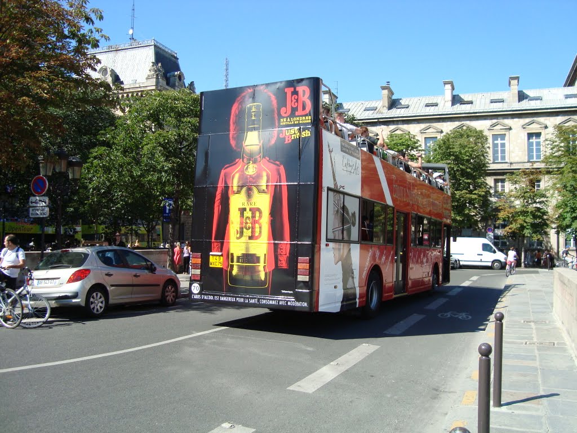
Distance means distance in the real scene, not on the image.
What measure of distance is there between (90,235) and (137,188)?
3030cm

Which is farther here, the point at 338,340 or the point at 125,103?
the point at 125,103

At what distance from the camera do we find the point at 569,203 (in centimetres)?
2309

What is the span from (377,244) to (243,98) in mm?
4372

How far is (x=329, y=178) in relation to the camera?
8.88 meters

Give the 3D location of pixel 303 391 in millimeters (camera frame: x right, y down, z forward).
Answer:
(170, 1987, 5773)

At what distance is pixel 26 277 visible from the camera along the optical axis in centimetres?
1022

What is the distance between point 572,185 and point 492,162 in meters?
37.0

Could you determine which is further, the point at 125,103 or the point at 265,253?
the point at 125,103

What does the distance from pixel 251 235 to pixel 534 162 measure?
52719 millimetres

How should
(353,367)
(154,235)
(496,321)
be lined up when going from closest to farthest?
(496,321)
(353,367)
(154,235)

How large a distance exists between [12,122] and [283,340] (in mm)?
7720

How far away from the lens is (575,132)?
1041 inches

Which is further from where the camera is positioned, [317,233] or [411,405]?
[317,233]

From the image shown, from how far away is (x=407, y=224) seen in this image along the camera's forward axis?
13367 millimetres

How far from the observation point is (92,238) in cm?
4694

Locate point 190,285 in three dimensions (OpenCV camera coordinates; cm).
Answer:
(-183, 128, 945)

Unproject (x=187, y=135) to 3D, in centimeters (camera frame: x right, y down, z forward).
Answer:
(-391, -315, 1978)

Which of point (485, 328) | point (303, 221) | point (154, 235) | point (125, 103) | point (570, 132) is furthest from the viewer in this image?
point (154, 235)

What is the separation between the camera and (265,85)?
29.9 feet

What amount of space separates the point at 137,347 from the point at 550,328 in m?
7.80

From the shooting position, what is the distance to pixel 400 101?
65.8 m

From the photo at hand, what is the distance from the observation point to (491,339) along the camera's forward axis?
911 cm
